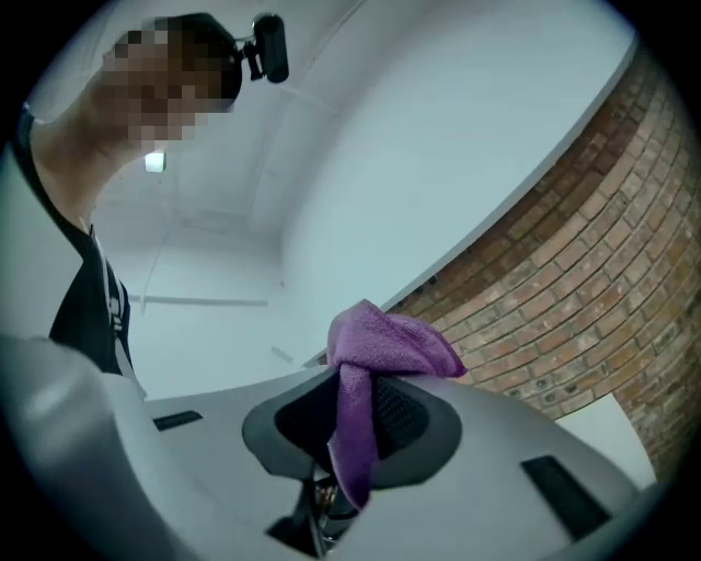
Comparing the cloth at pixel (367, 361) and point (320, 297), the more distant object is point (320, 297).
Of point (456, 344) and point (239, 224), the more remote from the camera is point (239, 224).
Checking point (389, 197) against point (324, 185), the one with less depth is point (389, 197).
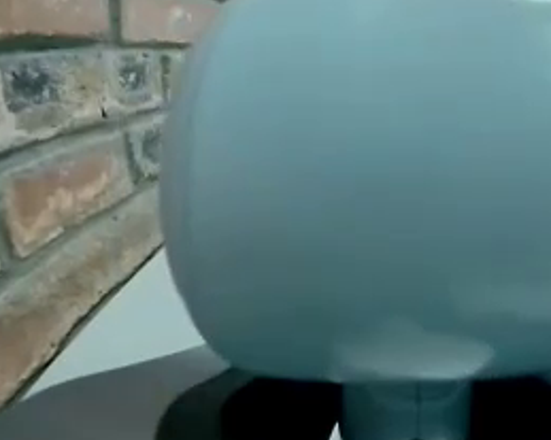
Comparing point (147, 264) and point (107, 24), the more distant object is point (147, 264).
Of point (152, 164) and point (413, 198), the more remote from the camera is point (152, 164).
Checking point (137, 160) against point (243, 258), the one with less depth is point (243, 258).
